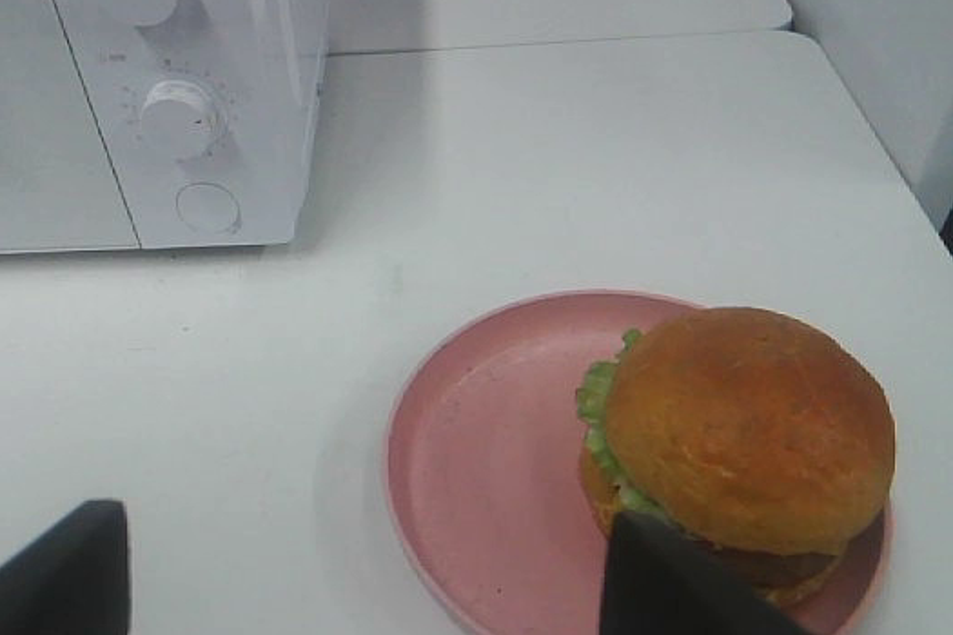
Checking the burger at (746, 430) against the pink plate at (483, 474), the one nearer my gripper is the burger.
